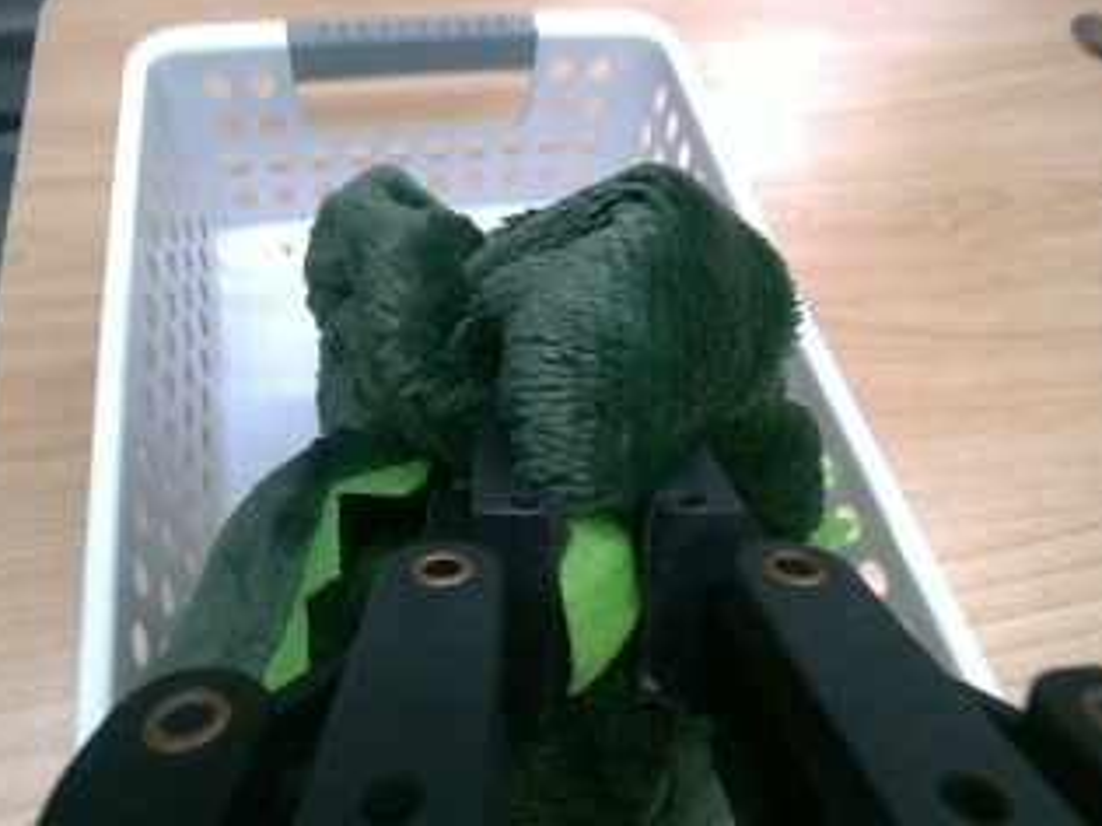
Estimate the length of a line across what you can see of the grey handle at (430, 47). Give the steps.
Physical size ~ 7.8 cm
Opposite edges: (292, 52), (537, 44)
Size in the image = sqrt((537 - 292)**2 + (52 - 44)**2) = 245 px
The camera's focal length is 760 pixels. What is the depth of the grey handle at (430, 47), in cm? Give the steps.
Distance from the camera = focal length * physical size / size in the image = 760 * 7.8 / 245 = 24.2 cm
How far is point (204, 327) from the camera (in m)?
0.246
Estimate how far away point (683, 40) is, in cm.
37.5
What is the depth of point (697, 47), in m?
0.372
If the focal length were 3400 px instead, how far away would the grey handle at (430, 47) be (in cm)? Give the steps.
Distance from the camera = focal length * physical size / size in the image = 3400 * 7.8 / 245 = 108.2 cm
